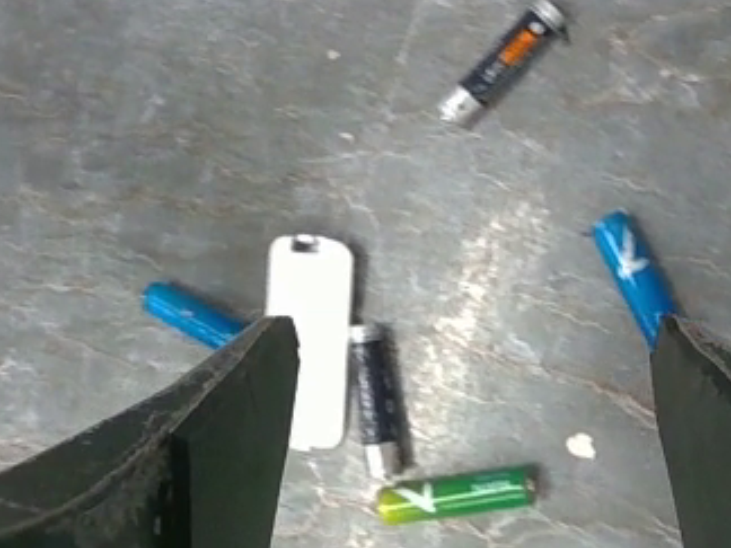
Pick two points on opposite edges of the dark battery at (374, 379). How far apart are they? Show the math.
Physical size ≈ 4.2 cm
Endpoints: (368, 326), (387, 478)
Size in the image = √((387 - 368)² + (478 - 326)²) = 153 px
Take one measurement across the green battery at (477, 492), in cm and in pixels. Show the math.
Physical size ≈ 4.5 cm
Endpoints: (377, 506), (536, 485)
Size in the image = √((536 - 377)² + (506 - 485)²) = 160 px
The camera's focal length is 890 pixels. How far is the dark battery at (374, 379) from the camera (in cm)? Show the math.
Depth = focal length · physical size / size in the image = 890 · 4.2 / 153 = 24.4 cm
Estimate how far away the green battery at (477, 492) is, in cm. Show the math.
Depth = focal length · physical size / size in the image = 890 · 4.5 / 160 = 25.0 cm
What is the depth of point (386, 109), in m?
0.261
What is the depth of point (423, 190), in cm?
25.4
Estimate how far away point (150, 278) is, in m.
0.282
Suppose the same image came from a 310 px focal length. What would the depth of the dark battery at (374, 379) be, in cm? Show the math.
Depth = focal length · physical size / size in the image = 310 · 4.2 / 153 = 8.5 cm
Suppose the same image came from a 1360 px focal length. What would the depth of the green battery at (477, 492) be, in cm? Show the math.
Depth = focal length · physical size / size in the image = 1360 · 4.5 / 160 = 38.2 cm
